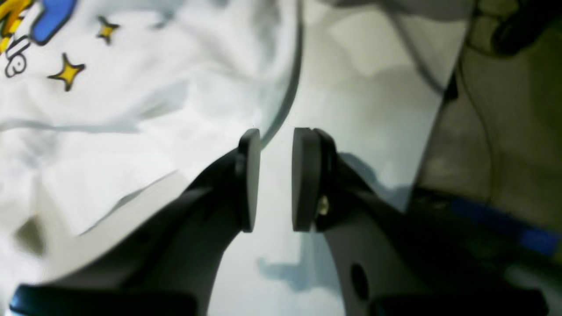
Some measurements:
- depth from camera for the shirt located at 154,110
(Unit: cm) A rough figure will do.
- about 19 centimetres
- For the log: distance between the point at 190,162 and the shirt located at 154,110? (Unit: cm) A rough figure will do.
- about 5 centimetres
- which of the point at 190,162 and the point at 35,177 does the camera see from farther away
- the point at 35,177
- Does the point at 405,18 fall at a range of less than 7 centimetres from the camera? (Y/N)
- N
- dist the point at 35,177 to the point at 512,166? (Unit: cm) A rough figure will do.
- about 38 centimetres
